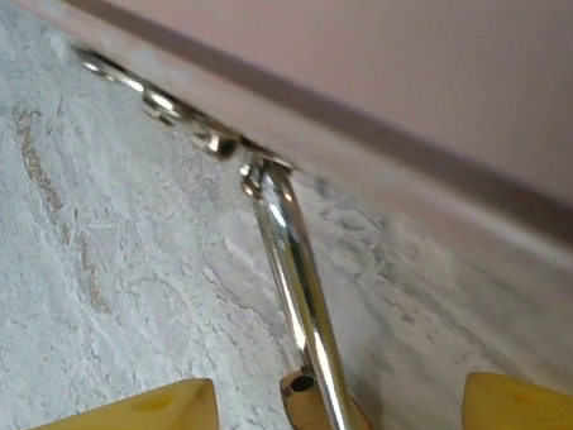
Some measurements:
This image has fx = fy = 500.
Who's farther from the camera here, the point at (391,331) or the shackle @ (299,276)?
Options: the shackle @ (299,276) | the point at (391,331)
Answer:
the point at (391,331)
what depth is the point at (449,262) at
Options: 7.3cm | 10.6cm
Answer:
10.6cm
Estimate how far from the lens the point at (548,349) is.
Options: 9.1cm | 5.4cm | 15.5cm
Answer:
9.1cm
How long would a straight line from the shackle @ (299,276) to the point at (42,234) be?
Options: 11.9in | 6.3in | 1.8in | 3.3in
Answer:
6.3in
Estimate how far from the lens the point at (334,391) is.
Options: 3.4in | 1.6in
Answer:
3.4in
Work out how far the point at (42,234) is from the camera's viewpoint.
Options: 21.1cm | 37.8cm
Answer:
21.1cm
